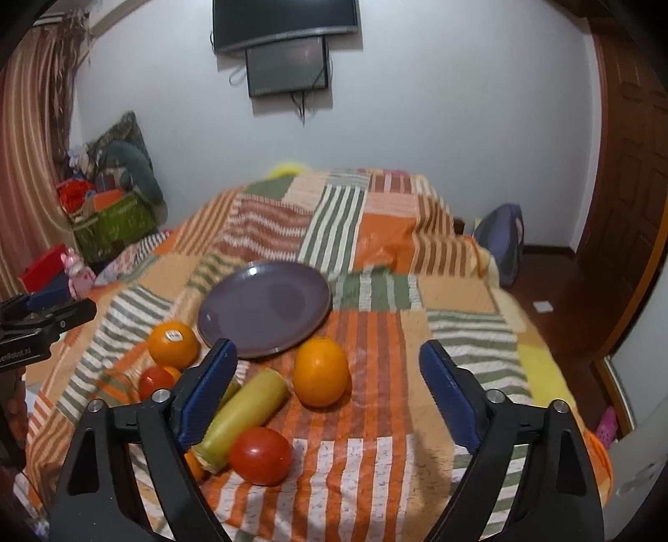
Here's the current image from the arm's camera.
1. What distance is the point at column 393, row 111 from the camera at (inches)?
about 41.6in
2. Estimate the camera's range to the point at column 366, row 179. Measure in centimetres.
about 63.7cm
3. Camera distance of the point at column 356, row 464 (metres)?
about 0.159m
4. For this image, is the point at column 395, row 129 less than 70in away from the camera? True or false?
true
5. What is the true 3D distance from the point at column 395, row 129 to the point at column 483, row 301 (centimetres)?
about 110.8cm
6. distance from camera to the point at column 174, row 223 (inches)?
about 58.5in
